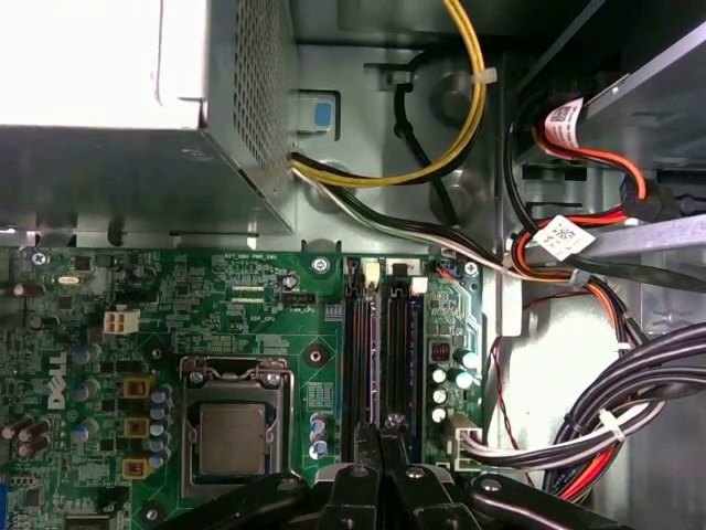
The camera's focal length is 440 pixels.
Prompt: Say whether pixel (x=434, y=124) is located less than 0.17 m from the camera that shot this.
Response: no

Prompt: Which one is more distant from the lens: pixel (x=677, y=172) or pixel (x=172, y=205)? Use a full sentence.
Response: Between pixel (x=677, y=172) and pixel (x=172, y=205), the more distant from the lens is pixel (x=677, y=172).

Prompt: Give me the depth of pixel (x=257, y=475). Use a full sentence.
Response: From the lens, pixel (x=257, y=475) is about 0.200 m away.

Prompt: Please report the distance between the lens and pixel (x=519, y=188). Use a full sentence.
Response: The distance between the lens and pixel (x=519, y=188) is 0.220 m.

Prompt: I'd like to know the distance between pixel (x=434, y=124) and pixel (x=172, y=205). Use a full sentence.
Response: Going straight from pixel (x=434, y=124) to pixel (x=172, y=205) covers 0.143 m.

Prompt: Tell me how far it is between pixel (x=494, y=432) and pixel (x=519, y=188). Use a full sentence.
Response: A straight line from pixel (x=494, y=432) to pixel (x=519, y=188) would be 0.124 m long.

